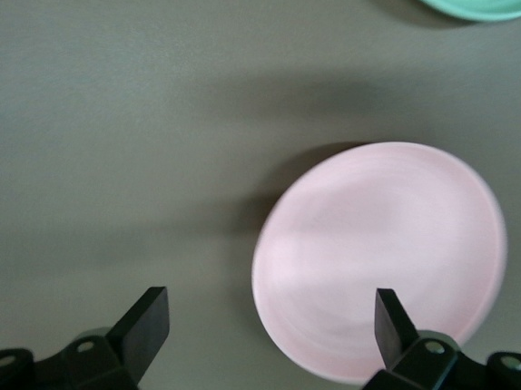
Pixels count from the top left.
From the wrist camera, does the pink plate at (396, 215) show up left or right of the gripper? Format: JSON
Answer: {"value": "right"}
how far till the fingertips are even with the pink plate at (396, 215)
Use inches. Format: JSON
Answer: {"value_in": 4.9}
